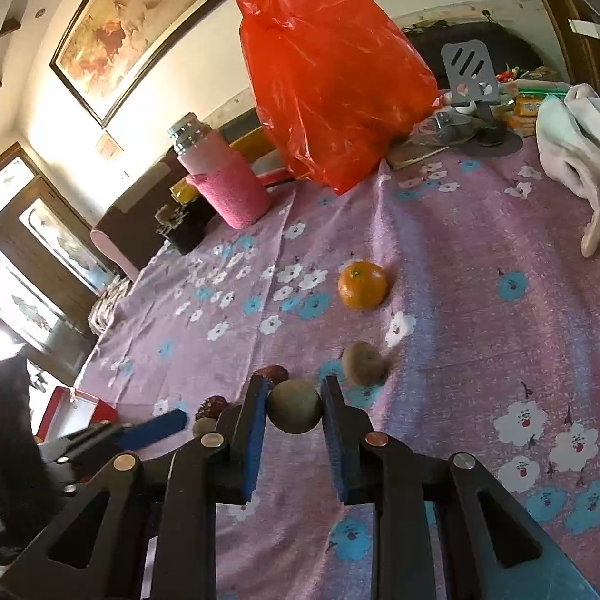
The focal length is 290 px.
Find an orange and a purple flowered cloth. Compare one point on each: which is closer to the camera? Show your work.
Orange: pixel (364, 283), depth ≈ 18.9 cm
Purple flowered cloth: pixel (525, 351), depth ≈ 11.7 cm
Compare the depths: 11.7 < 18.9
Answer: purple flowered cloth
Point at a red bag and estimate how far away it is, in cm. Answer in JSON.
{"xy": [340, 83], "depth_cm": 25.7}
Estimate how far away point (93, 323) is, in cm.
231.3
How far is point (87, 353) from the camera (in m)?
2.68
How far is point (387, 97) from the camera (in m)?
0.27
